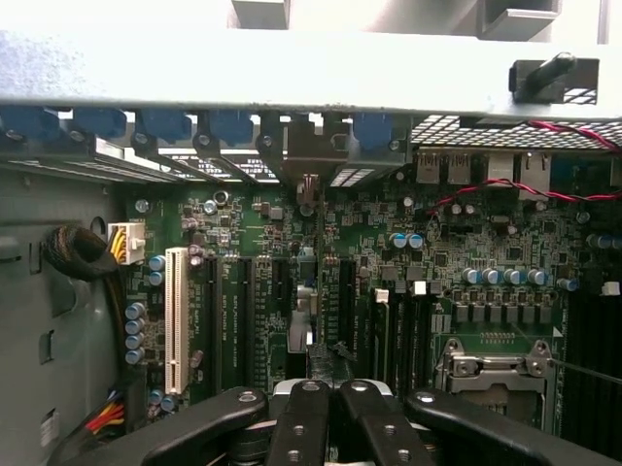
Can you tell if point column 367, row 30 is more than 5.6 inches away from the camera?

Yes

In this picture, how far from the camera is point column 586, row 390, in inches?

9.4 inches from the camera.

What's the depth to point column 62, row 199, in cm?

Looks like 18.3 centimeters.

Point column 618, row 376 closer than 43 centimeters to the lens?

Yes

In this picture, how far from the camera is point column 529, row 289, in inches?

That's 9.3 inches.

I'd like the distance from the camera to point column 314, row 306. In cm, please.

Estimated at 17.0 centimeters.

